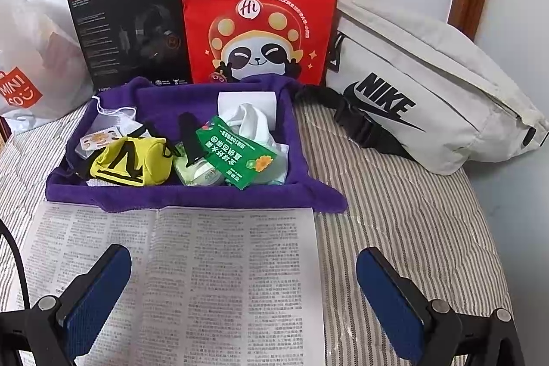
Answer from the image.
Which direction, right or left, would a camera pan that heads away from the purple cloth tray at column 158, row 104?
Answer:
Right.
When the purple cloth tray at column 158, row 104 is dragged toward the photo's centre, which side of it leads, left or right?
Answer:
Right.
